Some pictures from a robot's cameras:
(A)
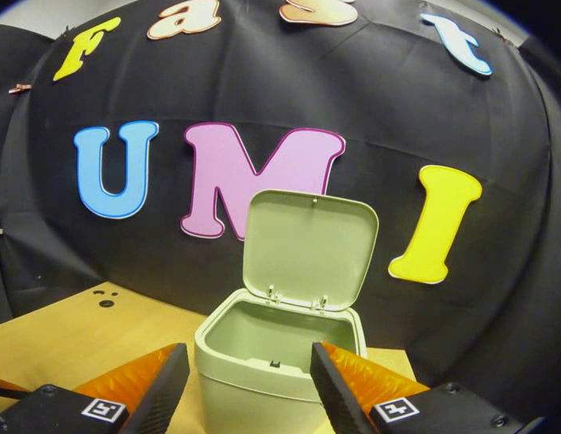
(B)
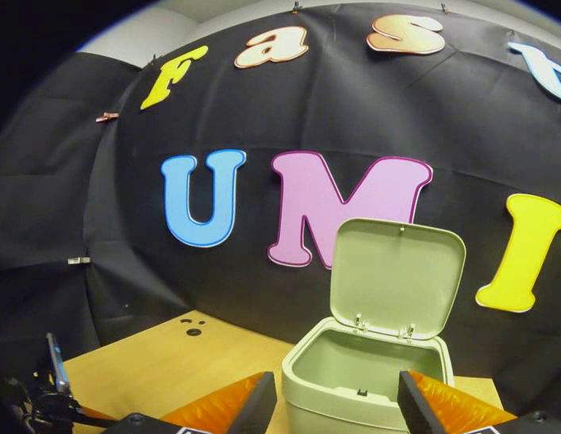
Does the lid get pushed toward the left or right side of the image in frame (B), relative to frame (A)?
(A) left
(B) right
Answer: (B) right
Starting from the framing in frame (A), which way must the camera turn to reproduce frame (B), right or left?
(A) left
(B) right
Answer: (A) left
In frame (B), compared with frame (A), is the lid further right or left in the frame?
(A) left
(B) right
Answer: (B) right
